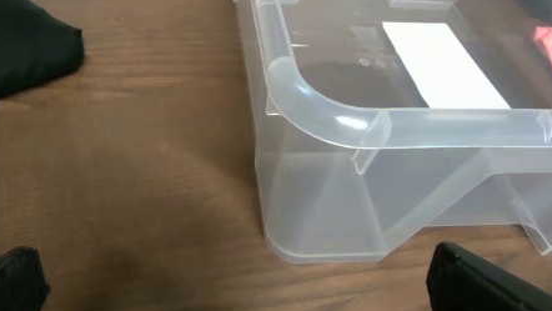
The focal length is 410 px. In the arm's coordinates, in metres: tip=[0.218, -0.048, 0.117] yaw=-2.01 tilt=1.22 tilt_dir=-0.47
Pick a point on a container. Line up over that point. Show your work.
Container: pixel (418, 135)
Spot straight below the gripper: below the image
Error right in the image: about 0.062 m
Error up in the image: about 0.045 m
Image right, in the arm's axes = (cos(yaw), sin(yaw)) = (cos(-2.01), sin(-2.01)) = (-0.425, -0.905)
Image up, in the arm's axes = (-sin(yaw), cos(yaw)) = (0.905, -0.425)
Move = error right * image right + error up * image up = 0.062 * (-0.425, -0.905) + 0.045 * (0.905, -0.425) = (0.014, -0.075) m
Goal = tip + move = (0.218, -0.048) + (0.014, -0.075) = (0.232, -0.123) m
Distance to move = sqrt(0.014^2 + (-0.075)^2) = 0.076 m
Already lined up (within 0.02 m)? 0.076 >= 0.02, so no
